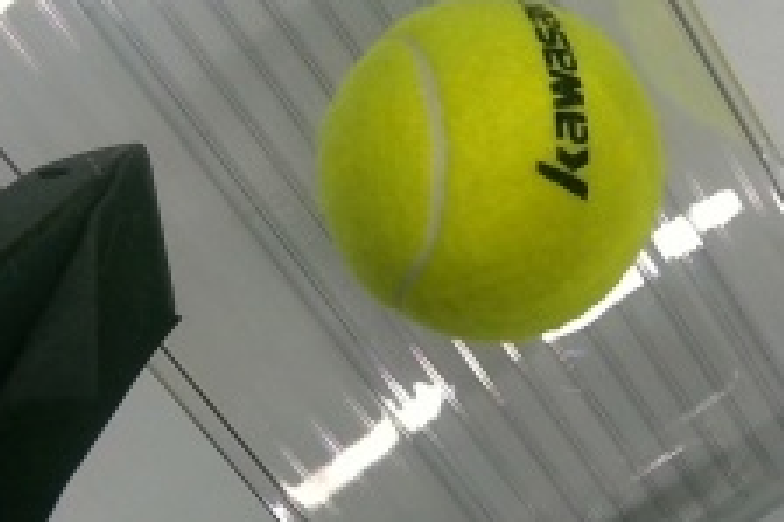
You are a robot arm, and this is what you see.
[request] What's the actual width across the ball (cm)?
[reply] 6.1 cm.
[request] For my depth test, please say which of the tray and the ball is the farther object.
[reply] The tray.
